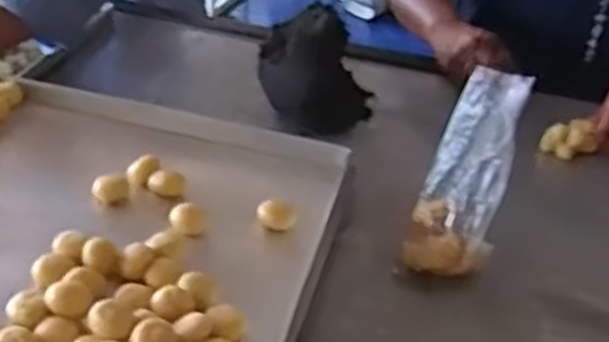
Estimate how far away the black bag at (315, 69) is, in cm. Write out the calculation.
Edges: (295, 14), (343, 134)
True size ≈ 17.8 cm
Size in pixels = √((343 − 295)² + (134 − 14)²) = 129 px
Focal length ≈ 810 px
Distance = focal length × true size ÷ size in pixels = 810 × 17.8 ÷ 129 = 111.8 cm
